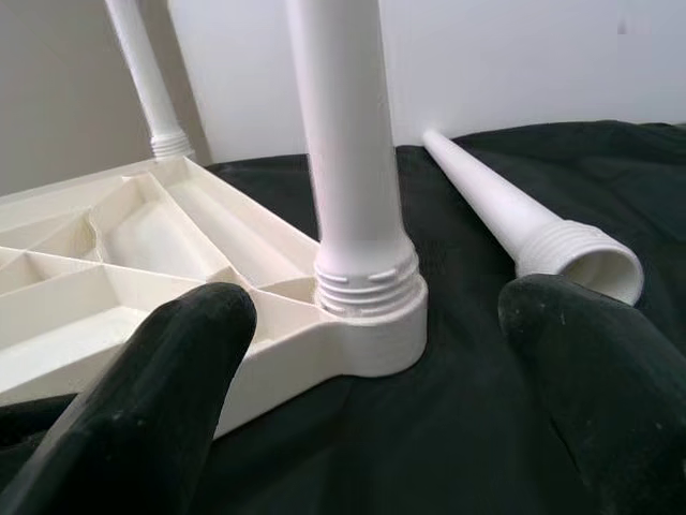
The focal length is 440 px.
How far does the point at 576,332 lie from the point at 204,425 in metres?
0.067

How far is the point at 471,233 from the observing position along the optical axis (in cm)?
31.7

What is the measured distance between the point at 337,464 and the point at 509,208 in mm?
188

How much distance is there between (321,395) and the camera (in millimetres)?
194

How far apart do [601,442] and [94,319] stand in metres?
0.282

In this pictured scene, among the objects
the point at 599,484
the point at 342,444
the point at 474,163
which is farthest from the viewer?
the point at 474,163

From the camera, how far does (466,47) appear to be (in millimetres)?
474

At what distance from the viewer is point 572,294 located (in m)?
0.083

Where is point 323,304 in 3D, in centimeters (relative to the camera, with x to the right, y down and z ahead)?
(-1.0, 2.6, 21.1)

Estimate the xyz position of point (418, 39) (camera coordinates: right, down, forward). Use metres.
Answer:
(0.085, -0.236, 0.481)

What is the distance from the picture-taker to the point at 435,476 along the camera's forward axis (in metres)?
0.147

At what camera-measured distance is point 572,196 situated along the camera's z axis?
13.91 inches

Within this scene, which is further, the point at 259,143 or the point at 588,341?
the point at 259,143

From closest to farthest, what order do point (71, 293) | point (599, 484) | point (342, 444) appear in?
point (599, 484) < point (342, 444) < point (71, 293)

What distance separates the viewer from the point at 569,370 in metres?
0.075

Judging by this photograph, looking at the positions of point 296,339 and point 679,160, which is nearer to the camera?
point 296,339

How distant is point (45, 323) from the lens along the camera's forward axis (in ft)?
0.867

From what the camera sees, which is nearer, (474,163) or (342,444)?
(342,444)

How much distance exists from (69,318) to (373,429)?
8.29 inches

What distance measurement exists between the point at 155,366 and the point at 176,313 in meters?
0.014

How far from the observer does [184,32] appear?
559 mm

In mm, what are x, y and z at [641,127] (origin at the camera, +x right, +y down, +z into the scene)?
(315, -129, 452)

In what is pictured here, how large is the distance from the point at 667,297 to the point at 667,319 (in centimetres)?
1.9
